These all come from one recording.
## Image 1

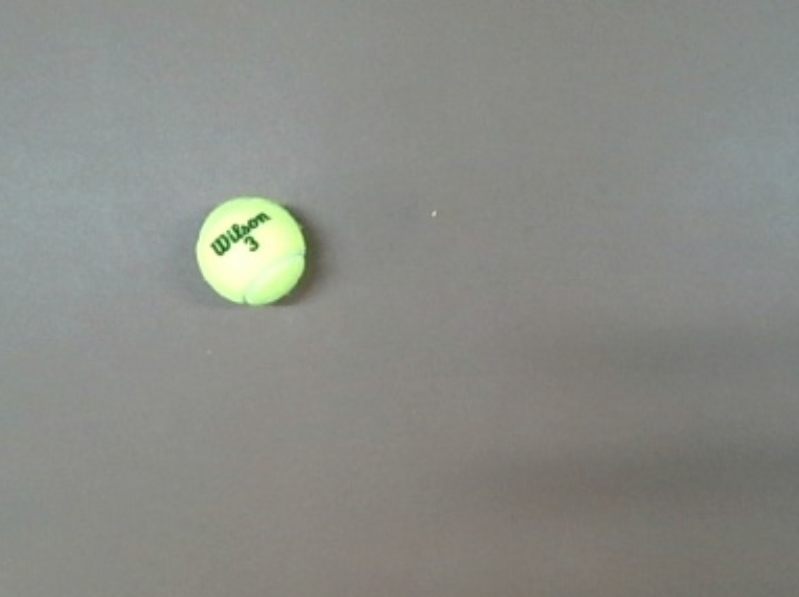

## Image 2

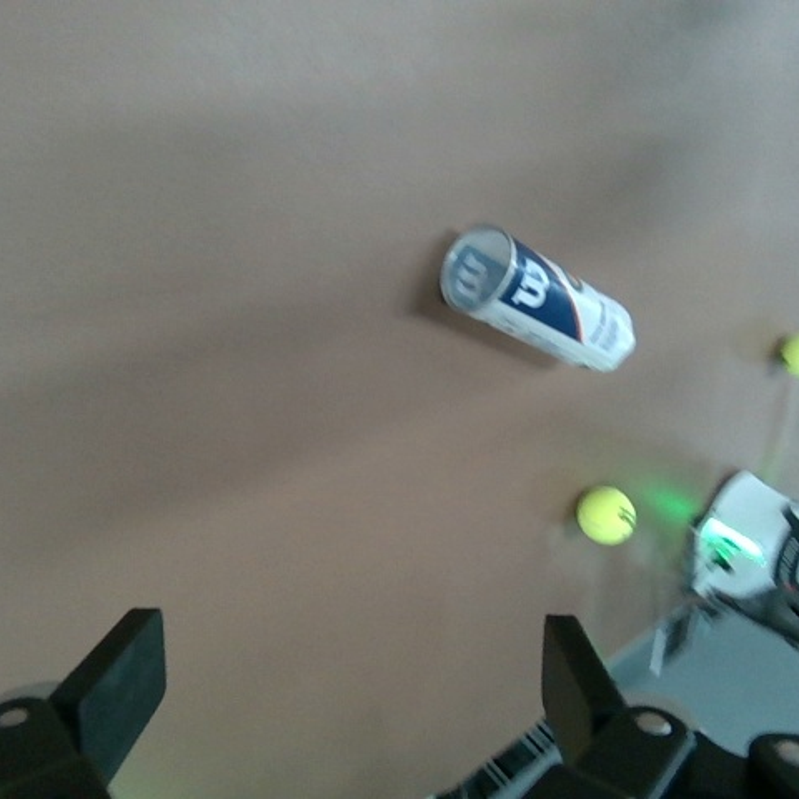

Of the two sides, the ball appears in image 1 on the left.
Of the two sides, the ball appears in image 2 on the right.
